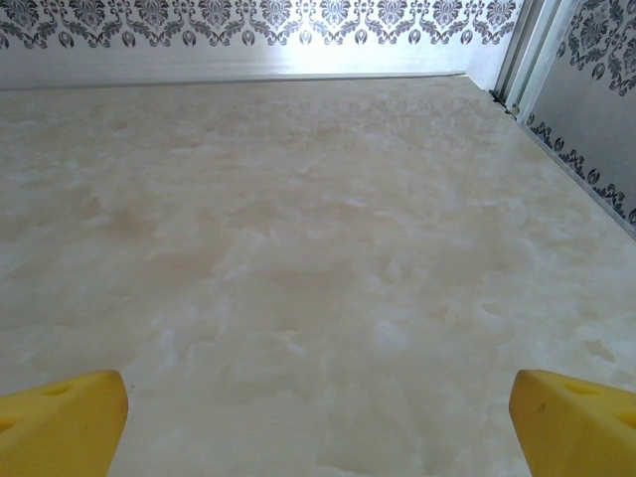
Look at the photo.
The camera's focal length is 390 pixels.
Operator: How far away does pixel <508, 313> sit from the point where this was shot?
Robot: 0.215 metres
Operator: How far would I have to move to get from pixel <508, 313> to pixel <199, 378> in a straight line?
Robot: 0.166 metres
Operator: How far is pixel <47, 147> to pixel <253, 412>?
Robot: 0.289 metres
Operator: Estimate how far from the lens pixel <180, 134> is.
Robot: 0.340 metres
Operator: Compute the depth of pixel <253, 412> in camera coordinates.
Robot: 0.173 metres
Operator: Check which of pixel <238, 151> and pixel <199, 378> is farther from the camera.
Robot: pixel <238, 151>
Operator: depth from camera for pixel <56, 179>
Robot: 0.289 metres
